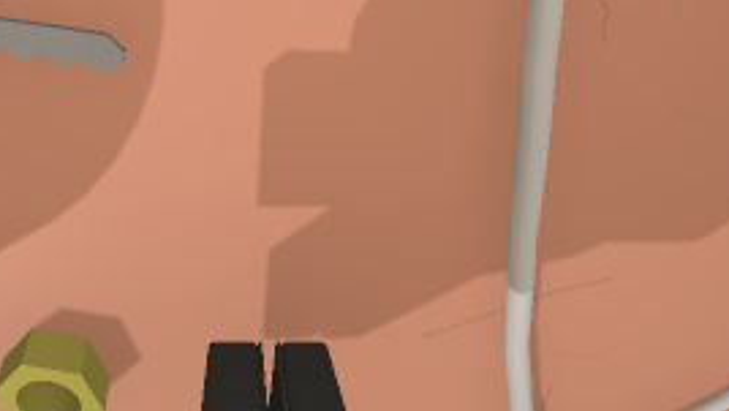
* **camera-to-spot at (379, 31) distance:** 10 cm
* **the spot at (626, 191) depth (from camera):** 12 cm
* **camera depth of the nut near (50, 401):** 11 cm
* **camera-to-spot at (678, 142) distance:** 12 cm
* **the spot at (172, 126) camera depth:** 10 cm
